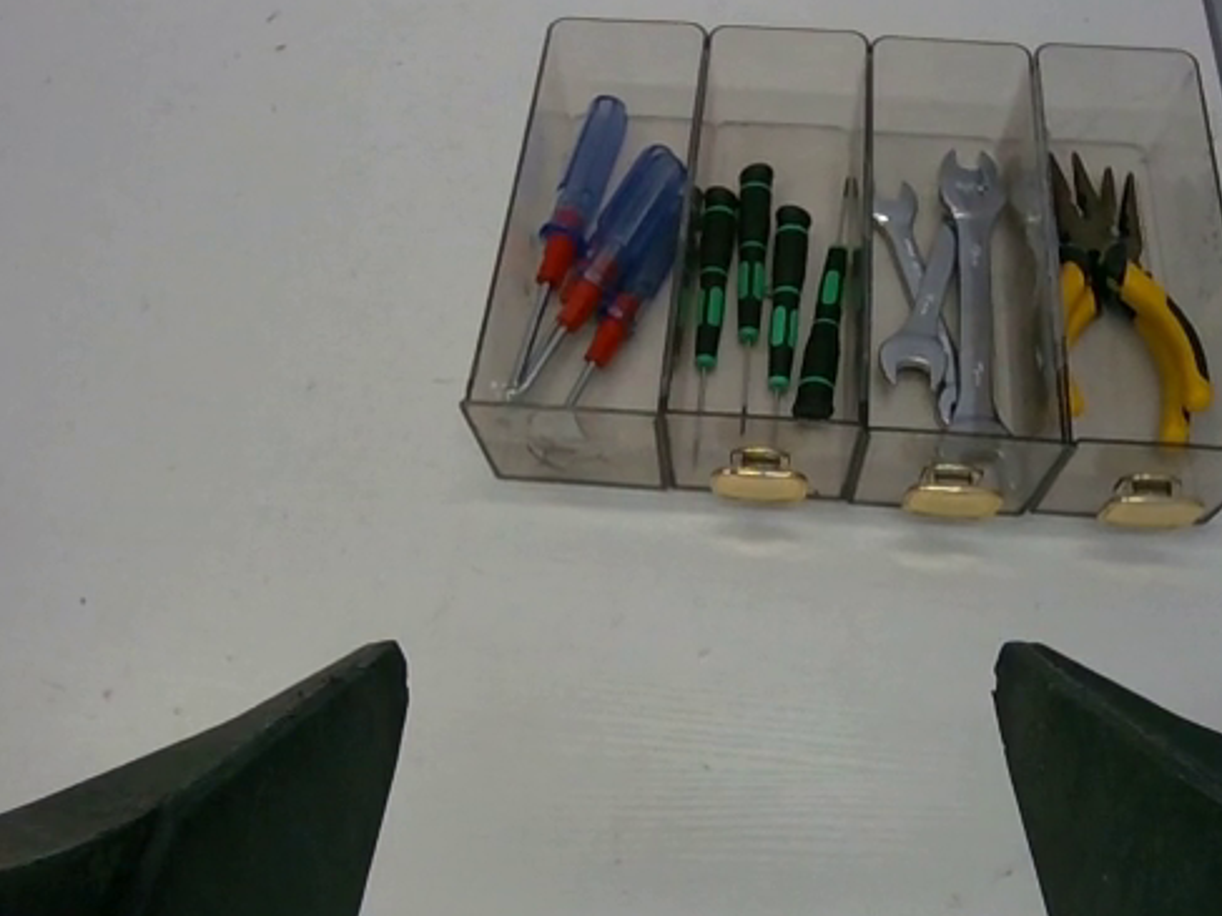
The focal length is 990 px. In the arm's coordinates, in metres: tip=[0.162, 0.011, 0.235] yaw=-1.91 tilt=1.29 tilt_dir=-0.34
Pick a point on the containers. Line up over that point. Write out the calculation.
Containers: at (573, 445)
Where the gripper would land: (715, 859)
Gap right in the image: about -0.056 m
Gap up in the image: about 0.158 m
Image right, in the arm's axes = (cos(yaw), sin(yaw)) = (cos(-1.91), sin(-1.91)) = (-0.333, -0.943)
Image up, in the arm's axes = (-sin(yaw), cos(yaw)) = (0.943, -0.333)
Move = gap right * image right + gap up * image up = -0.056 * (-0.333, -0.943) + 0.158 * (0.943, -0.333) = (0.168, 0.000) m
Target = tip + move = (0.162, 0.011) + (0.168, 0.000) = (0.330, 0.011) m
Length of the move = sqrt(0.168^2 + 0.000^2) = 0.168 m
Lined up already (within 0.02 m)? 0.168 >= 0.02, so no
